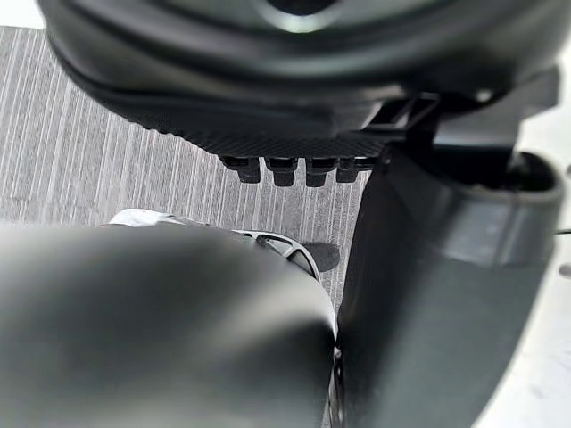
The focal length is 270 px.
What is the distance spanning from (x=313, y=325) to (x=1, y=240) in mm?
82

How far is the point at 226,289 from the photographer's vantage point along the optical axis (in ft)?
0.231

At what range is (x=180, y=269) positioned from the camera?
0.067m

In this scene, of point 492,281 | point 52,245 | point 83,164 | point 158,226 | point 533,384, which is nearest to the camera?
point 492,281

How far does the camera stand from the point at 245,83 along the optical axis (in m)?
0.047

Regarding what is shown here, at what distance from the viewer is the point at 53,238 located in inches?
2.58

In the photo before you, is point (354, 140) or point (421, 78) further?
point (354, 140)

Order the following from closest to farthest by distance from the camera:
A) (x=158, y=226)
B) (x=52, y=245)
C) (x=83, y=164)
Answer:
1. (x=52, y=245)
2. (x=158, y=226)
3. (x=83, y=164)

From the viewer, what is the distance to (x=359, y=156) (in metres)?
0.081

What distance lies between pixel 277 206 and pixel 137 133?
0.368m

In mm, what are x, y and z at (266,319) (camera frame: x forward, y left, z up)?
(70, 8, -24)

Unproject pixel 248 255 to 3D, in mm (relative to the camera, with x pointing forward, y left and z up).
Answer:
(86, 16, -9)

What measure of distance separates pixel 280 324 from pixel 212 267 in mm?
24

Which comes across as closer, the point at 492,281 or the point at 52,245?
the point at 492,281

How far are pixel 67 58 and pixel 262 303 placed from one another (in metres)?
0.066

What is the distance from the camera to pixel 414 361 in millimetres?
51

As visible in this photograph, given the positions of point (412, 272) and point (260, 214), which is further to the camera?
point (260, 214)

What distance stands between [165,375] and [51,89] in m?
0.870

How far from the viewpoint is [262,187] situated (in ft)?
2.059

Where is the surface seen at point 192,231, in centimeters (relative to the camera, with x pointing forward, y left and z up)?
(8.5, 3.3, -0.1)

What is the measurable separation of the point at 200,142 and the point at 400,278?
65mm

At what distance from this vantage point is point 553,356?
7.88 inches

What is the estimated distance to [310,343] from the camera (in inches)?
2.95
